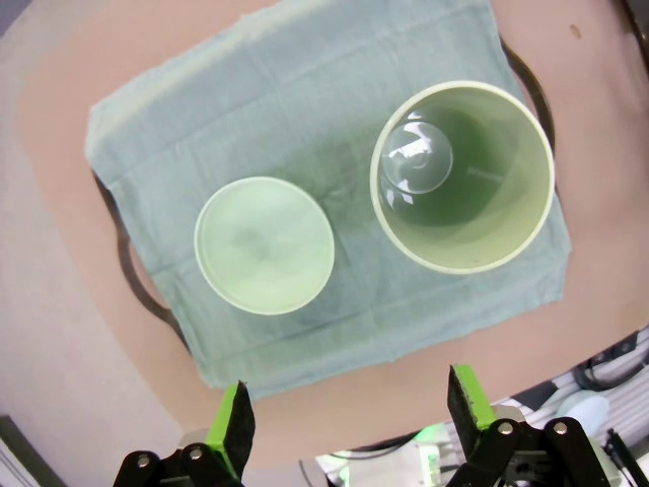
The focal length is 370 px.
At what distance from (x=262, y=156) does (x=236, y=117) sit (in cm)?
4.1

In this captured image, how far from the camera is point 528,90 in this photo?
273mm

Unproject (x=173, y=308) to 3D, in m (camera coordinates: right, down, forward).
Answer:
(-0.148, 0.059, 0.356)

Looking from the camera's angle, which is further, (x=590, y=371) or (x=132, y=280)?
(x=590, y=371)

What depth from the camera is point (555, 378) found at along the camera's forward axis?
0.533 m

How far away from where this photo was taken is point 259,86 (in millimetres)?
288

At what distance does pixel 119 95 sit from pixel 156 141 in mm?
62

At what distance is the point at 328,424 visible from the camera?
1.332 feet

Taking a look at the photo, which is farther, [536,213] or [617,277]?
[617,277]

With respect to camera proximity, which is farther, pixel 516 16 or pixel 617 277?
pixel 617 277

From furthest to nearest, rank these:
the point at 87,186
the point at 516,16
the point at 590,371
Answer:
the point at 590,371 → the point at 87,186 → the point at 516,16

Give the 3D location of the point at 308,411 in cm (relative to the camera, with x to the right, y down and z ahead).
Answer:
(-1.0, 18.5, 39.9)

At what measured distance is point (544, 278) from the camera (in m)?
0.316

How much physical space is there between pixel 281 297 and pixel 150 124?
0.193 metres

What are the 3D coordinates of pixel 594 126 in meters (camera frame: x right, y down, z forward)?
(0.287, -0.129, 0.288)

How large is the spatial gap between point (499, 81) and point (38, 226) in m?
0.491

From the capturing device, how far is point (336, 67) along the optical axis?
0.283m

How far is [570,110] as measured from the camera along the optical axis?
283mm

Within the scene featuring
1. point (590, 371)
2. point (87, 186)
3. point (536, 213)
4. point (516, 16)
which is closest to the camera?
point (536, 213)

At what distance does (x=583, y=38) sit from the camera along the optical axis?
258 mm

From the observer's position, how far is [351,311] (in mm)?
341

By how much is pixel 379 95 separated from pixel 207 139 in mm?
153

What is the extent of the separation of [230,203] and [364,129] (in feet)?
0.417
